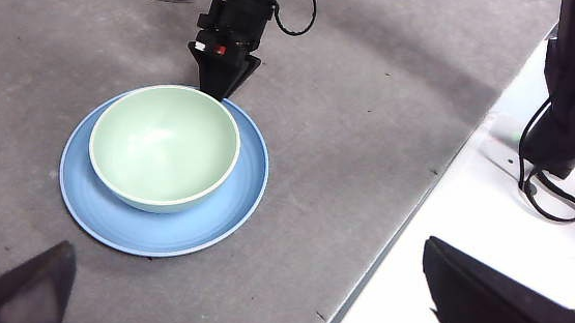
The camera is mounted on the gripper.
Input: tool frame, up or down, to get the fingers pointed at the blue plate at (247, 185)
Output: down
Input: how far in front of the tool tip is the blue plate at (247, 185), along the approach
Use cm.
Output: 32.5 cm
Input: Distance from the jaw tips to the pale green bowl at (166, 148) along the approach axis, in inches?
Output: 14.2 in
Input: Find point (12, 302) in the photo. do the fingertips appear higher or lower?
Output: higher
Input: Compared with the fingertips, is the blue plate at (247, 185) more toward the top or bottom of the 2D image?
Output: top
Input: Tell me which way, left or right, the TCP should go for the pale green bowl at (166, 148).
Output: left
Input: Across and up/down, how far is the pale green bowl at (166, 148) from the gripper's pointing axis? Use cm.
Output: left by 9.2 cm / down by 11.3 cm
